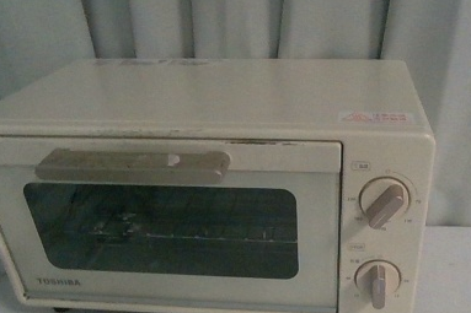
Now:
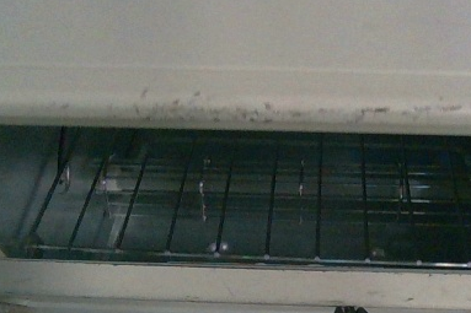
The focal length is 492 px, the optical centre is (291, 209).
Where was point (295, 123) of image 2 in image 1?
[150, 136]
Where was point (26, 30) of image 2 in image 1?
[69, 114]
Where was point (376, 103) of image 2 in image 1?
[176, 129]
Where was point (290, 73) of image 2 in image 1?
[153, 123]
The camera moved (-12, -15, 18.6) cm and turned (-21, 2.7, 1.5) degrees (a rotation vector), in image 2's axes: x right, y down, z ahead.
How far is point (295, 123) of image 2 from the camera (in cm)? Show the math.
In image 1: (150, 136)
Lens distortion: small
With the camera's turn undone = (150, 136) rotated by (21, -2.7, -1.5) degrees = (98, -67)
Shift in x = 98 - 295 = -197 px
Pixels from centre = 98 - 291 = -193 px
Depth = (focal length · move right - pixels from centre · move ahead) / shift = (492 · (-12) - (-193) · 18.6) / (-197) = (-5904 - (-3589.8)) / (-197) = -2314.2 / (-197) = 11.7 cm
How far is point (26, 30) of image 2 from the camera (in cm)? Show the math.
In image 1: (69, 114)
Lens distortion: small
With the camera's turn undone = (69, 114) rotated by (21, -2.7, -1.5) degrees = (-3, -95)
Shift in y = -95 - 30 = -125 px
Pixels from centre = -95 - 209 = -304 px
Depth = (focal length · move down - pixels from centre · move ahead) / shift = (492 · (-15) - (-304) · 18.6) / (-125) = (-7380 - (-5654.4)) / (-125) = -1725.6 / (-125) = 13.8 cm
